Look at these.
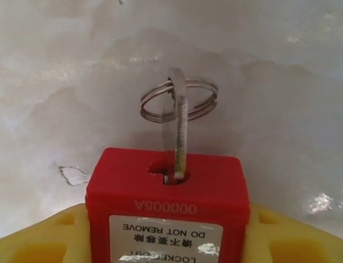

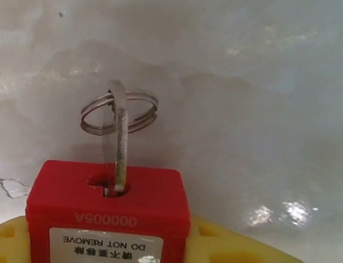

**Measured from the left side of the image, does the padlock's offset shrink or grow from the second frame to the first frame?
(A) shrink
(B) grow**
B

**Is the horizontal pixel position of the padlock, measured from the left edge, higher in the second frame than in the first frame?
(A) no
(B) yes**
A

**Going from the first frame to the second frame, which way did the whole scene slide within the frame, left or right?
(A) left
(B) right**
A

